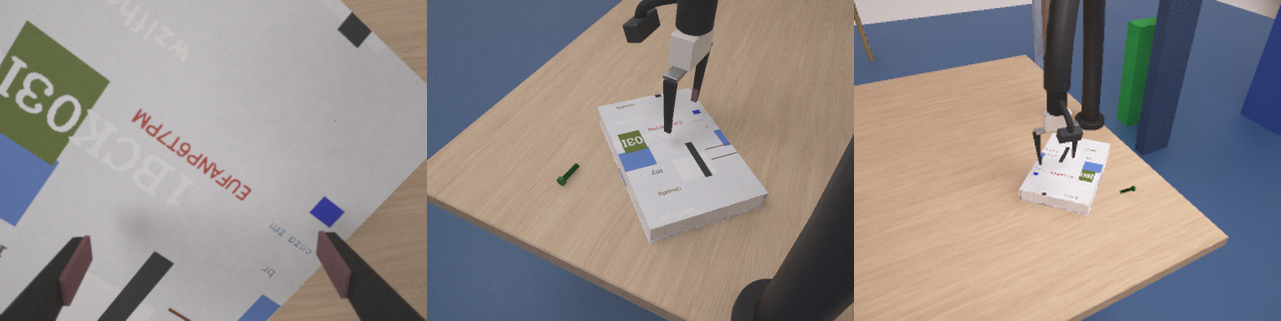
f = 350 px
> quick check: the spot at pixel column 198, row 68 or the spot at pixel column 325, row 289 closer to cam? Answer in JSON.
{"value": "spot at pixel column 198, row 68"}
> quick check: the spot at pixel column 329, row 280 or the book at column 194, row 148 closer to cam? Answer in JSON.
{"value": "book at column 194, row 148"}
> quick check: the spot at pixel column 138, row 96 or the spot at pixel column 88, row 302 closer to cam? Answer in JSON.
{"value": "spot at pixel column 138, row 96"}
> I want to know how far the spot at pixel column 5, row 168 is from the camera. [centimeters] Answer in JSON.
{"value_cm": 13.4}
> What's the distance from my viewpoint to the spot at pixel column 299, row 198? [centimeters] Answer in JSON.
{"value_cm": 14.5}
